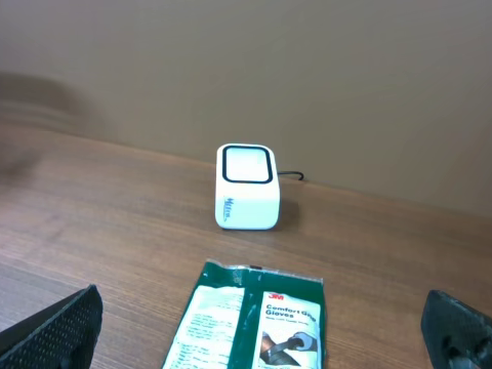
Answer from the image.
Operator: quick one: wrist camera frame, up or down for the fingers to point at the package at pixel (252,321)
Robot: It's down.
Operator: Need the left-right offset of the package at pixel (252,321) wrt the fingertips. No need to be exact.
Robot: Probably 0.01 m to the left.
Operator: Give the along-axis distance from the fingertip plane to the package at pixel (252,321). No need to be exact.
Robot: 0.16 m more.
